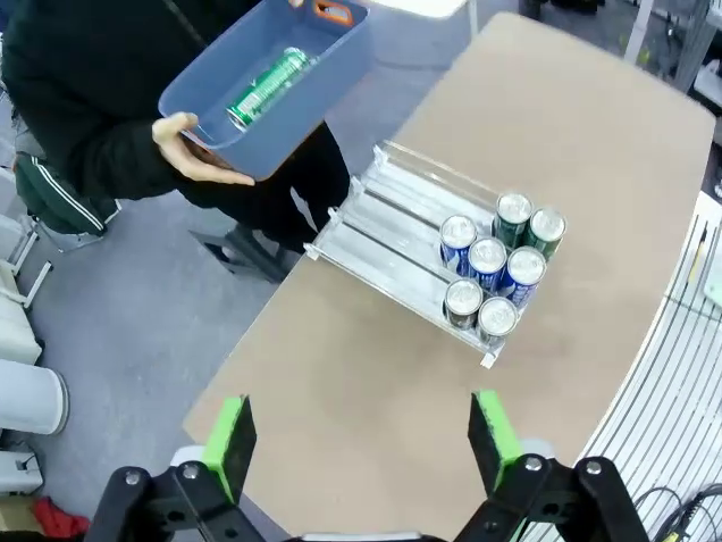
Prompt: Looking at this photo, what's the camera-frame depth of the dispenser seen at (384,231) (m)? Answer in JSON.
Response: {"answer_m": 0.726}

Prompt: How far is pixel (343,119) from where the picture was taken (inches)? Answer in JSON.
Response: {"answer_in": 78.2}

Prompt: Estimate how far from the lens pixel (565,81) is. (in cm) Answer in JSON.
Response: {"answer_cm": 73.8}

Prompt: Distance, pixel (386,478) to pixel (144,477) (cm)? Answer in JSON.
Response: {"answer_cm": 59.0}

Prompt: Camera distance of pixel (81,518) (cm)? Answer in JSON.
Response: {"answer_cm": 154.4}

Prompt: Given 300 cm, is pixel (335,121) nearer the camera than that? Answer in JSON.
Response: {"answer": true}

